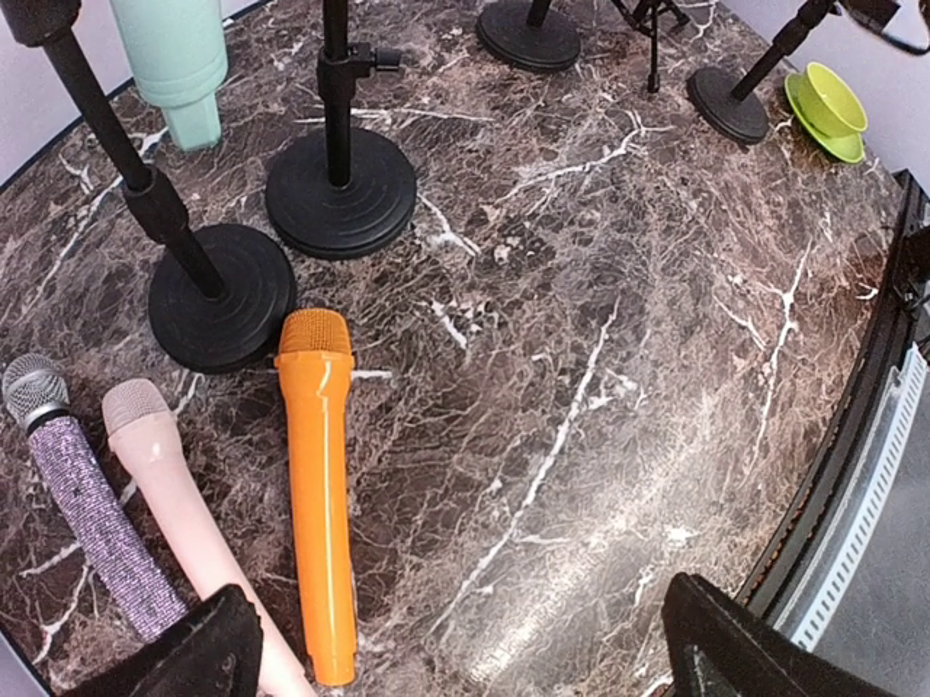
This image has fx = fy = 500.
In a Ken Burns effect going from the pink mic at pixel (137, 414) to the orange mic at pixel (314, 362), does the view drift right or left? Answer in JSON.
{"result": "right"}

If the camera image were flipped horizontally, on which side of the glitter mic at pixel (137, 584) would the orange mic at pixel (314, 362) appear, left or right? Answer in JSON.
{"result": "left"}

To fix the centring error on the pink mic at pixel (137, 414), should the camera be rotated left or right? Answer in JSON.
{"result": "left"}

